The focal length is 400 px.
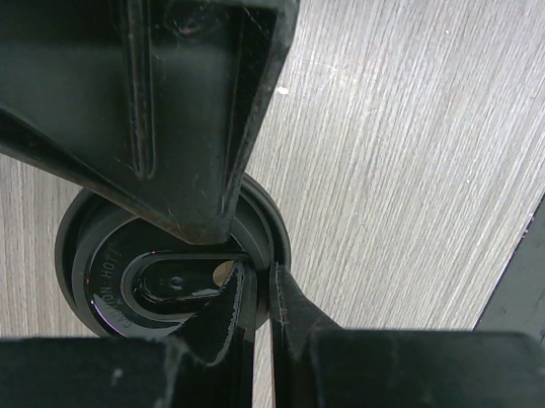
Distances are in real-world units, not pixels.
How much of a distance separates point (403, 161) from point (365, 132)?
0.03 meters

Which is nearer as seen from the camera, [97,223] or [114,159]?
[114,159]

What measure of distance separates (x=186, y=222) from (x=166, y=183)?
0.048 ft

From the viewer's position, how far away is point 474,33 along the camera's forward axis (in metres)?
0.23

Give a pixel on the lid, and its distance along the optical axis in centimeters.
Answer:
[86, 268], 14.1 centimeters

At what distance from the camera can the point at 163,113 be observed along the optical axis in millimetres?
85

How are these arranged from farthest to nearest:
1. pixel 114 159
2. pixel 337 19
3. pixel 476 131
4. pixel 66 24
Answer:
pixel 476 131, pixel 337 19, pixel 114 159, pixel 66 24

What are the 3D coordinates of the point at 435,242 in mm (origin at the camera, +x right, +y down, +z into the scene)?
(113, 27, 276)

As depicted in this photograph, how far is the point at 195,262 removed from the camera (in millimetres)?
146

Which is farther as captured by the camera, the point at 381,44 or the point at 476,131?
the point at 476,131

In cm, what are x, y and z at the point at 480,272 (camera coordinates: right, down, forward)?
(15.3, 5.1, 29.0)

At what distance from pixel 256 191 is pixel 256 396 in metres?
0.23

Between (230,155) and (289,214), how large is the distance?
0.16 m

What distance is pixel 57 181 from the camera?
0.23 m

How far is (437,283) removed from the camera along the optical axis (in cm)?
29.0

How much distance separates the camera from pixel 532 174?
0.26 metres

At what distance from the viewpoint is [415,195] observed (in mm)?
261

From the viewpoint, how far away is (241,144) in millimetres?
91
